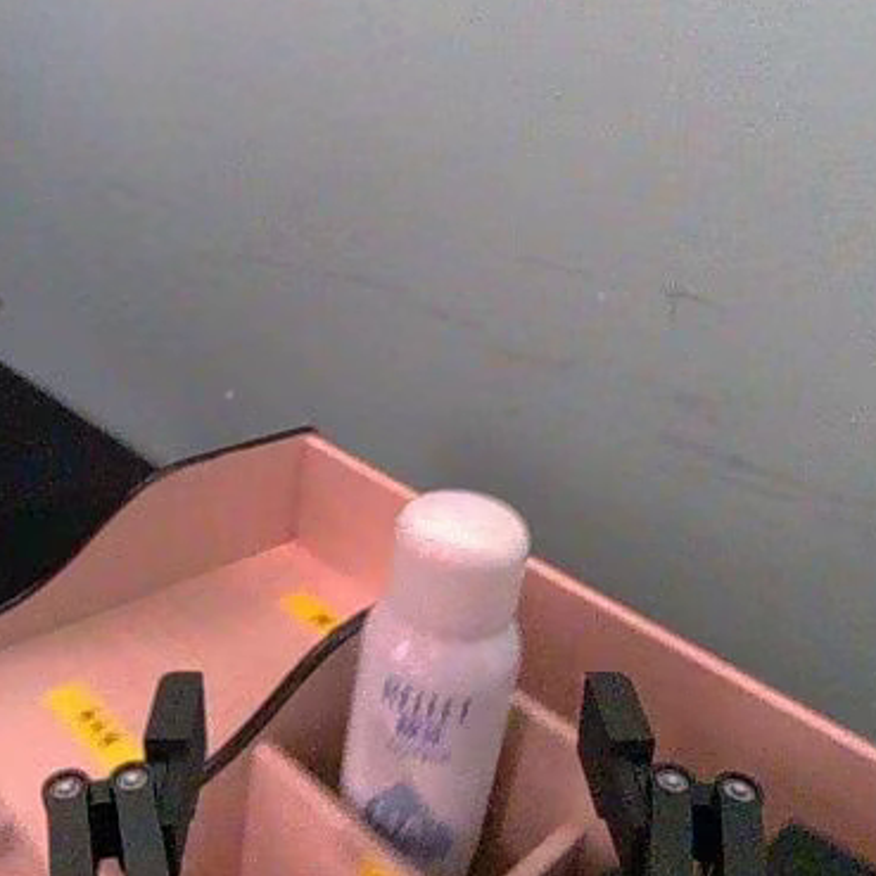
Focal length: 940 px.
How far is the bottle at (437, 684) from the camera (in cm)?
24.9
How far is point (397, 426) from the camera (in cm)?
50.4
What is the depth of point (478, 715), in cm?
24.5
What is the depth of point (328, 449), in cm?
40.6
